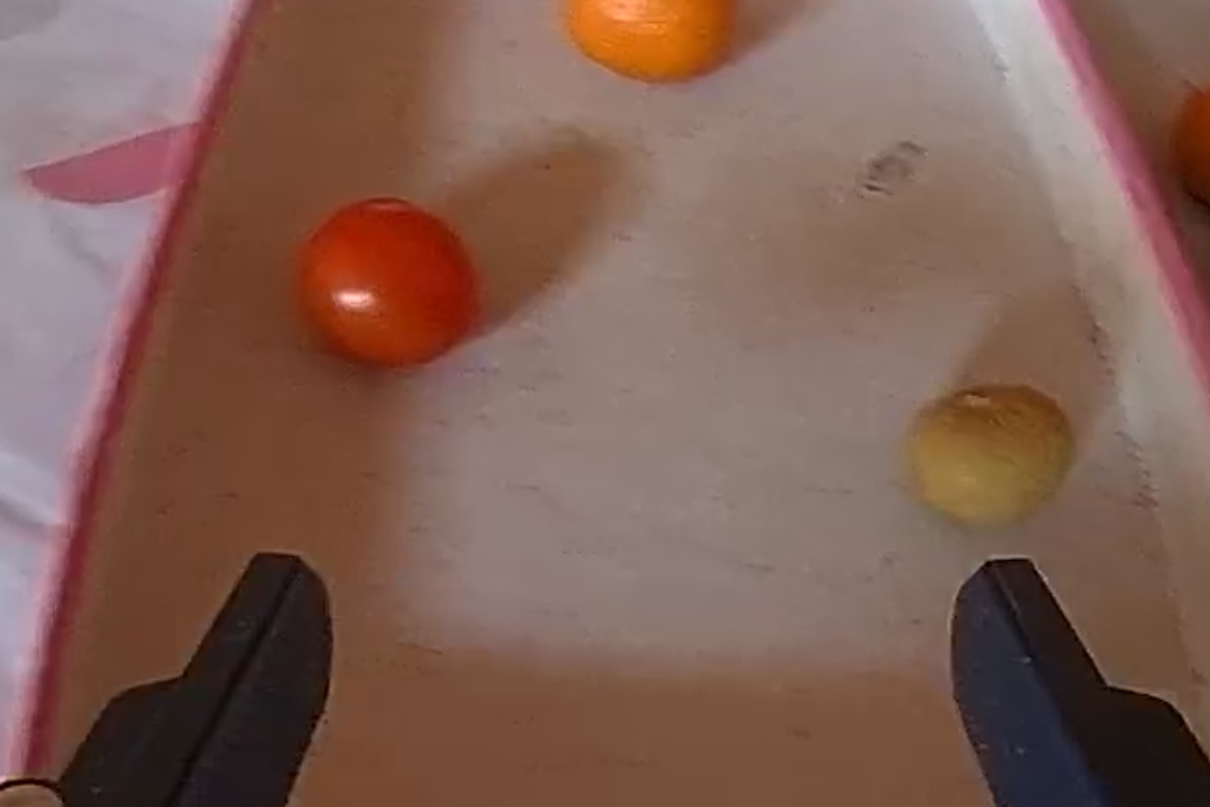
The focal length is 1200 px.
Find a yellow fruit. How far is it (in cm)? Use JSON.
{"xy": [988, 453], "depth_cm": 19.1}
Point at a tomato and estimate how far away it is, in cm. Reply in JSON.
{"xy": [384, 279], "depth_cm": 19.2}
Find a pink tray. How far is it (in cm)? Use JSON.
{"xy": [180, 229], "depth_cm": 19.1}
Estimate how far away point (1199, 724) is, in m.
0.179
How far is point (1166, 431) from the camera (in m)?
0.212
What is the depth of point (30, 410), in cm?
18.8
